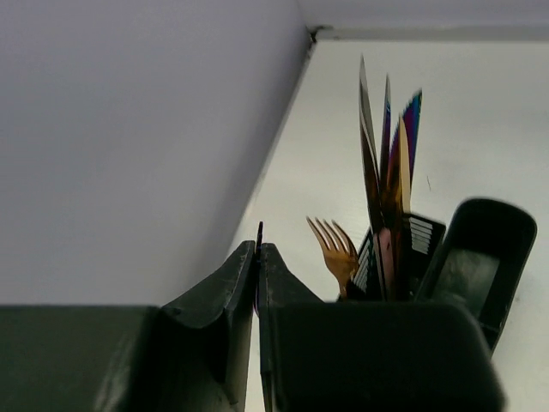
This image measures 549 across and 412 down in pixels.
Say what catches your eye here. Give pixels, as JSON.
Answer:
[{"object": "copper fork", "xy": [338, 254]}]

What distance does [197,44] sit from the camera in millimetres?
345

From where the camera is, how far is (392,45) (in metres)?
0.44

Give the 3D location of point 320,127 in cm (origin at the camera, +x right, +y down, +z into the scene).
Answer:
(6.4, -10.8, 43.3)

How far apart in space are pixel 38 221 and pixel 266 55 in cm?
34.1

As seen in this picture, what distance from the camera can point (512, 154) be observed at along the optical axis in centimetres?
33.6

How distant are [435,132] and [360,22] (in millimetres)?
208

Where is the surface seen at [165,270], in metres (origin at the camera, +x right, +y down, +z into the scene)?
(-0.120, 0.068, 0.382)

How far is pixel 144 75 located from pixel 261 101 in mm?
197

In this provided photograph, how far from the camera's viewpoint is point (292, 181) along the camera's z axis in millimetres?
421

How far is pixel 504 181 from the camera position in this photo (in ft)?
1.08

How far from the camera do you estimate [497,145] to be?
1.130 ft

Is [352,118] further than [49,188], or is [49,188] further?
[352,118]

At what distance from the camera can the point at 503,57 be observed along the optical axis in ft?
1.23

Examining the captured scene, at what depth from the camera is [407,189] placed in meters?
0.22

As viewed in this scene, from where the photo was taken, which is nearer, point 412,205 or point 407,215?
point 407,215

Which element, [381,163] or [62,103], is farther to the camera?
[62,103]

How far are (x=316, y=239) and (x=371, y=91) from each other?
7.99 inches
